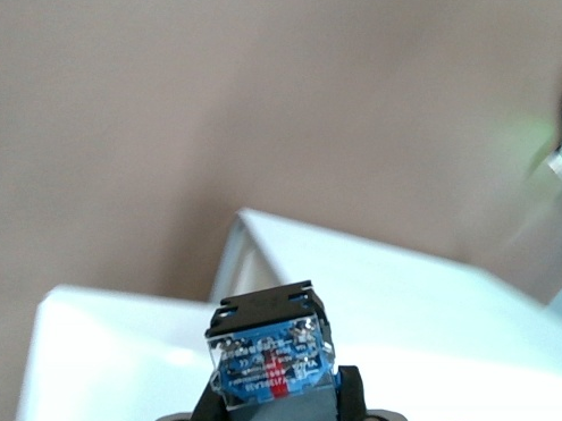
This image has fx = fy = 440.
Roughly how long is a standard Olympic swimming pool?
A standard Olympic swimming pool is 50 metres long.

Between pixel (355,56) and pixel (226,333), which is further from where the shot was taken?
pixel (355,56)

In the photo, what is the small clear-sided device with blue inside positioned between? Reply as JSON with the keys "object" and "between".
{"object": "small clear-sided device with blue inside", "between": "the black gripper fingers"}

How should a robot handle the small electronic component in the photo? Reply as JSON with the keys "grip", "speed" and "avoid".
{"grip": "gentle but secure, on the sides of the casing", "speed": "slow", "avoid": "squeezing hard enough to crack the casing"}

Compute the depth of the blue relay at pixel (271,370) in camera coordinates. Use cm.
roughly 12.5 cm

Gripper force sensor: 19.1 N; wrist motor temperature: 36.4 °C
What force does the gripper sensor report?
19.1 N

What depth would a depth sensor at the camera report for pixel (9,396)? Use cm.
roughly 48.4 cm

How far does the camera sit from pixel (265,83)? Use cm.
roughly 45.3 cm

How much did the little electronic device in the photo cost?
I can't tell its price from the photo.

